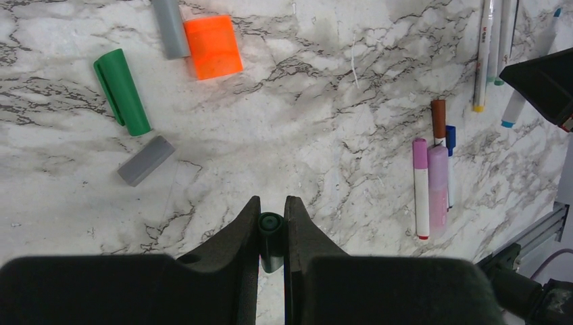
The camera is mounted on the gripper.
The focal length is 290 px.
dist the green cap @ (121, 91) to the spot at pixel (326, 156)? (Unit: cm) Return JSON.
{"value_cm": 14.9}
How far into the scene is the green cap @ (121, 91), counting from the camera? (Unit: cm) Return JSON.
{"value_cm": 14.3}
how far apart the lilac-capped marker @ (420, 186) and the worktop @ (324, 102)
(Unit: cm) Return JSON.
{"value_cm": 15.6}
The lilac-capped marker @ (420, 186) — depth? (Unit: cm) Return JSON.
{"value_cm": 30.7}
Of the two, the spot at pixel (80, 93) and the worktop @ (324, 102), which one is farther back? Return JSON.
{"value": "worktop @ (324, 102)"}
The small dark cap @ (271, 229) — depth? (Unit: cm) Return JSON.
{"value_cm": 11.9}
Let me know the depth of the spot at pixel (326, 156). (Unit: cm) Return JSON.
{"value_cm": 23.7}
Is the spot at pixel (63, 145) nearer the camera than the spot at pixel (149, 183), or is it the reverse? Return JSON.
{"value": "spot at pixel (63, 145)"}
